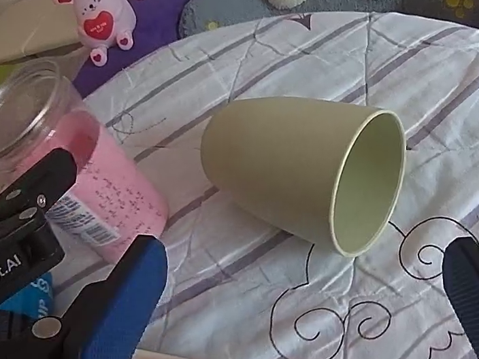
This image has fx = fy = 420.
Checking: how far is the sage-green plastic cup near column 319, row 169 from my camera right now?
19.2 centimeters or so.

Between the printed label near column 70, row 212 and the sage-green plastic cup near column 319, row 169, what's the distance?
I'd say 14.3 centimeters.

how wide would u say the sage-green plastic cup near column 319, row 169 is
I'd estimate 7.1 centimeters.

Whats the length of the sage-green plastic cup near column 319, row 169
I'd put the sage-green plastic cup near column 319, row 169 at 12.0 centimeters.

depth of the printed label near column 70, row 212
Looks like 20.9 centimeters.

